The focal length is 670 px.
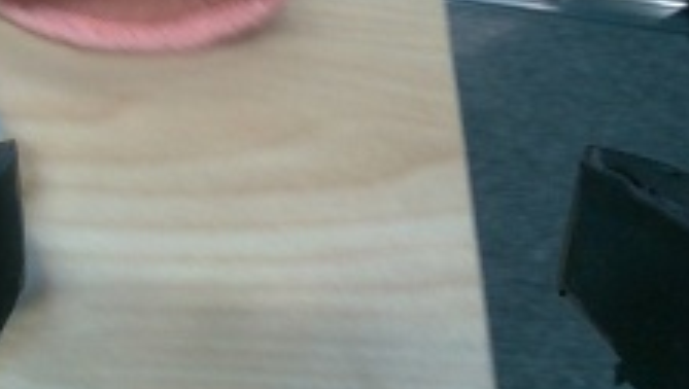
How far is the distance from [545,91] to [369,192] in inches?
41.11

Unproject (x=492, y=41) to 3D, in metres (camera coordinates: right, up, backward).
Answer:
(0.252, 0.268, -1.216)

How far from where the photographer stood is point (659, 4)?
1.312m

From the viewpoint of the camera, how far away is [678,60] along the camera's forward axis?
1.258 m

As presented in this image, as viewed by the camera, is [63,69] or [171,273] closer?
[171,273]

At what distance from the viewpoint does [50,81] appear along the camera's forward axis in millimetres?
181

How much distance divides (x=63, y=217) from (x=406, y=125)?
96 mm

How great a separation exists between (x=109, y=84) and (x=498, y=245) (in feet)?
2.688

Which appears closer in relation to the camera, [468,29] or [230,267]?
[230,267]

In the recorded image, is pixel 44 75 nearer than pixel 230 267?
No

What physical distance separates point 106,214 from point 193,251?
24 millimetres

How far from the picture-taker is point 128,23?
0.624 feet

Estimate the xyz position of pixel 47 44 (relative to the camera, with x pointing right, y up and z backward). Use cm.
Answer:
(-9.0, 4.5, -19.0)

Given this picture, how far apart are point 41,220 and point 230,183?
0.156 feet

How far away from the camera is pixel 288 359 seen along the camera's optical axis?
14.5 cm

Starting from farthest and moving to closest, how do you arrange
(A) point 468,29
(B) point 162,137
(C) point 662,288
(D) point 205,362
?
(A) point 468,29
(B) point 162,137
(D) point 205,362
(C) point 662,288

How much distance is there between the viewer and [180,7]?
0.192 m

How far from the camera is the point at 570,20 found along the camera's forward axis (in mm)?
1287

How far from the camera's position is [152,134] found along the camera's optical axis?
0.576ft

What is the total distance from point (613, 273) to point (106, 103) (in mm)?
138

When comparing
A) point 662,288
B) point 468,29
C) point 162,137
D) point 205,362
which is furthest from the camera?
point 468,29

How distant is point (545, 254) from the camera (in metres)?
0.956

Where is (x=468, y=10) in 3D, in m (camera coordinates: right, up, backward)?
(0.219, 0.336, -1.261)
